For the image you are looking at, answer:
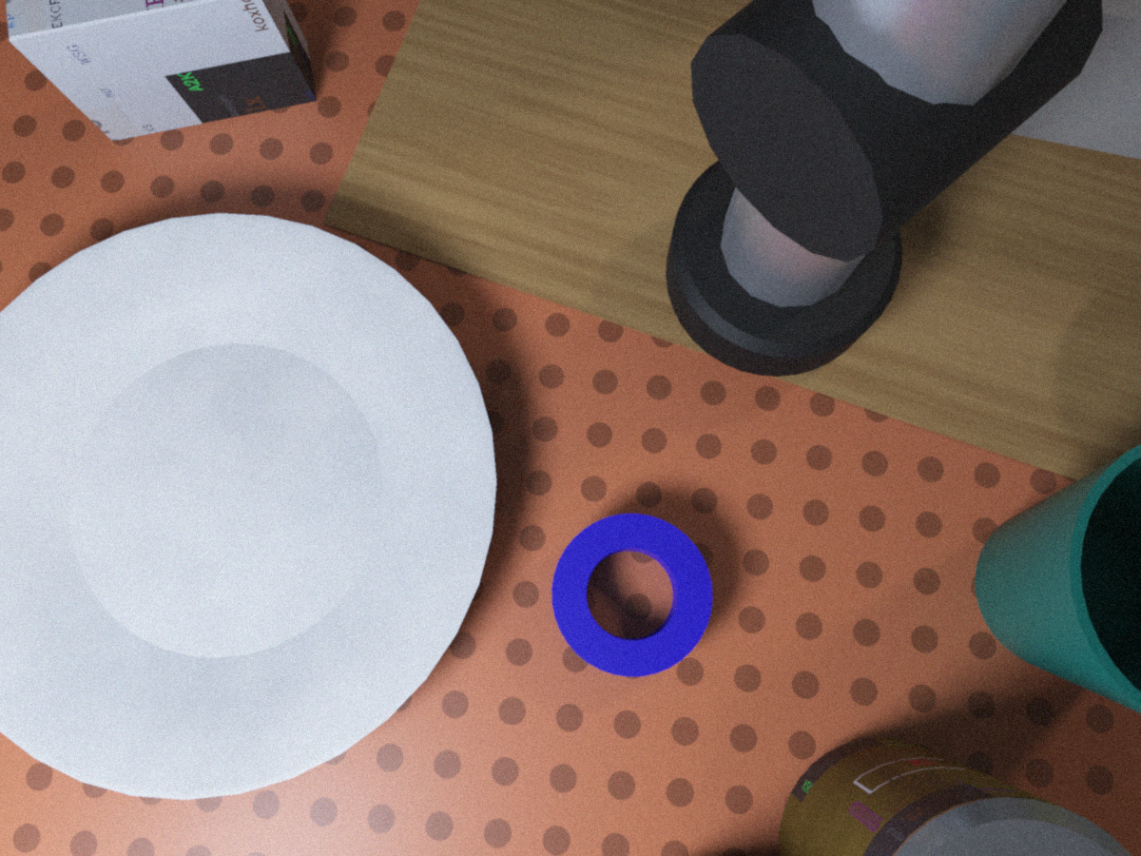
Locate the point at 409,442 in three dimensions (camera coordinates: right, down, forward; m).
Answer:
(-0.060, 0.006, 0.341)

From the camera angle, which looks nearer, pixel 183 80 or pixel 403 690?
pixel 403 690

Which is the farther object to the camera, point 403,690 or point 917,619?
point 917,619

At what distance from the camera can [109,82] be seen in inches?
13.39

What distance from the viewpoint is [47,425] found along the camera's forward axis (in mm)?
345

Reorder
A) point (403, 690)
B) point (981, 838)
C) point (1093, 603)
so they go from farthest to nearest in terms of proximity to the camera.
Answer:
point (1093, 603) > point (403, 690) > point (981, 838)

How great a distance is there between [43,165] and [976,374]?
1.258 feet

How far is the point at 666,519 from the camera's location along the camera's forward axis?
0.342m

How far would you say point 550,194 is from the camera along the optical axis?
36.7cm

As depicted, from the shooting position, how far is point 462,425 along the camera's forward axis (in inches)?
12.97

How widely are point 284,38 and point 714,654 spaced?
27.8cm

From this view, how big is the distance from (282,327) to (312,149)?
0.079 metres

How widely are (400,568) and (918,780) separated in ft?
0.600

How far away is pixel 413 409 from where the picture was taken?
0.341 m

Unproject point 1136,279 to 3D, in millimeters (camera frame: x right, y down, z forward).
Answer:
(221, -58, 355)

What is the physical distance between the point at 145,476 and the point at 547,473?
0.152 m

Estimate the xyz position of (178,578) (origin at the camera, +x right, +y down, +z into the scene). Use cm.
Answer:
(-14.5, 5.6, 33.8)

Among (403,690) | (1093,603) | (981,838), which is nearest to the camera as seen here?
(981,838)

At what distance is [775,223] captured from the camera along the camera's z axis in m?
0.242

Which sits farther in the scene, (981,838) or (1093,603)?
(1093,603)

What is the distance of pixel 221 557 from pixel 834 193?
0.829 feet

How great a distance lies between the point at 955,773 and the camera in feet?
0.830

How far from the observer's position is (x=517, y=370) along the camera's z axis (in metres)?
0.355
